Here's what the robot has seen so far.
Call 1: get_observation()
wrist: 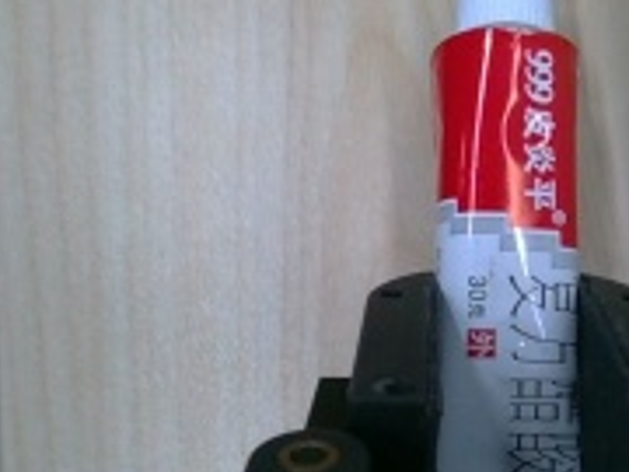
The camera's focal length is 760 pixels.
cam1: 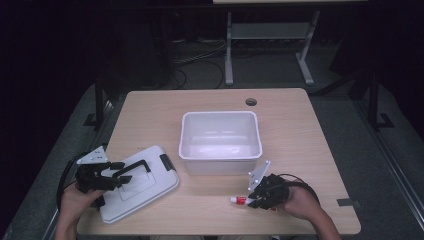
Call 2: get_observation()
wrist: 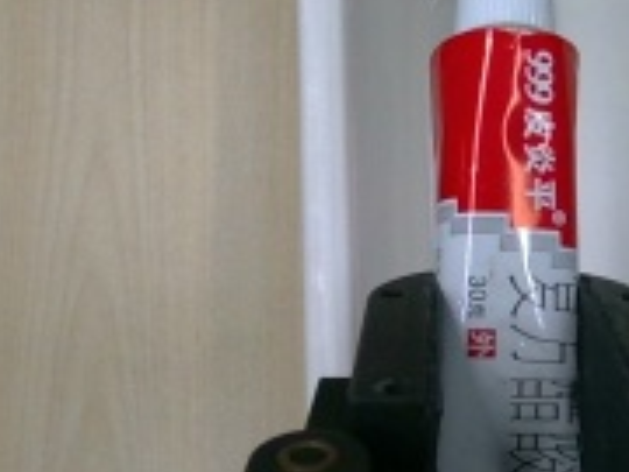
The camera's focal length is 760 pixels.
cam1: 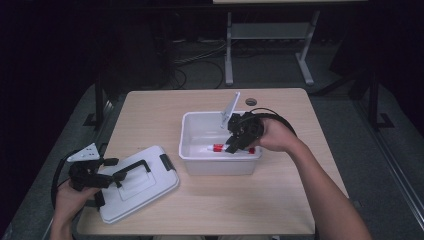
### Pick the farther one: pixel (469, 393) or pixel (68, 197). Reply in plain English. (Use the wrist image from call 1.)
Pixel (68, 197) is the farther one.

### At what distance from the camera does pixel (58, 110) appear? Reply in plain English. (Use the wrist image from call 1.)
Pixel (58, 110) sits about 5.6 inches away.

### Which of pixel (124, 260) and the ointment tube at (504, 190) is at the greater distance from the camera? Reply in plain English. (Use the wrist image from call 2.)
pixel (124, 260)

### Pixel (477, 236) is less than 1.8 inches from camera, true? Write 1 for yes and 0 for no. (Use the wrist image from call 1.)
0

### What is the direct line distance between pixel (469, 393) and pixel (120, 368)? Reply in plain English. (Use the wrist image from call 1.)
My estimate is 2.7 inches.

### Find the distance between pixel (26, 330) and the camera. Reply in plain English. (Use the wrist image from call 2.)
About 10.4 inches from the camera.

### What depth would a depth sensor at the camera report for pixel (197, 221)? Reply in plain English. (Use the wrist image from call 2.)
Pixel (197, 221) sits about 10.2 inches away.

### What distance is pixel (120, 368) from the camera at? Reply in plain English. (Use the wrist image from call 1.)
Estimated at 5.1 inches.

